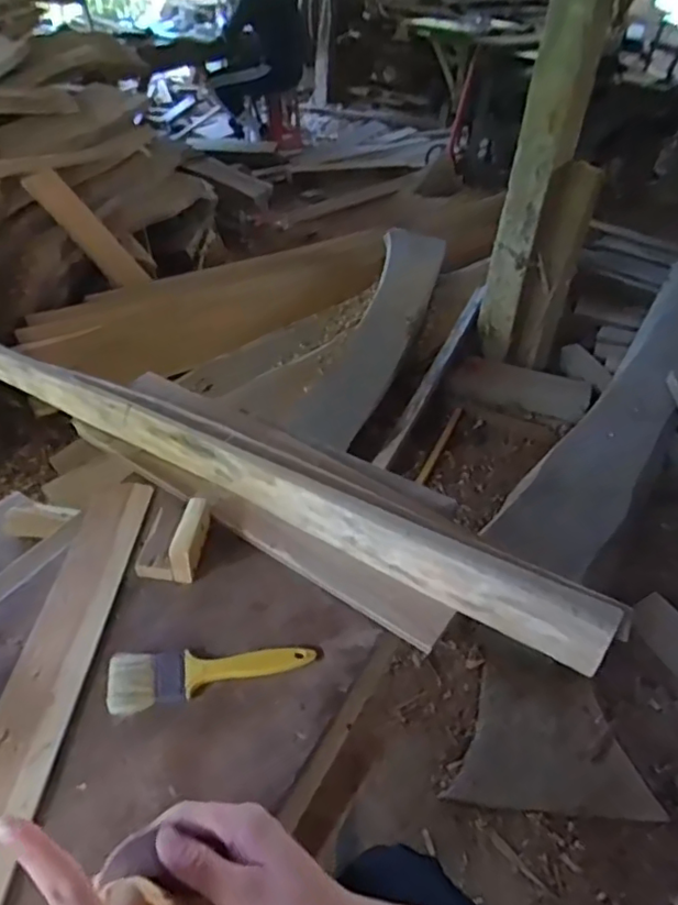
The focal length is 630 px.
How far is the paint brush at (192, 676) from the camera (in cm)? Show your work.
Opposite edges: (108, 667), (318, 658)
True size across the view ~ 18.7 cm
Apparent size = sqrt((318 - 108)**2 + (667 - 658)**2) = 210 px
Depth = focal length * true size / apparent size = 630 * 18.7 / 210 = 56.1 cm
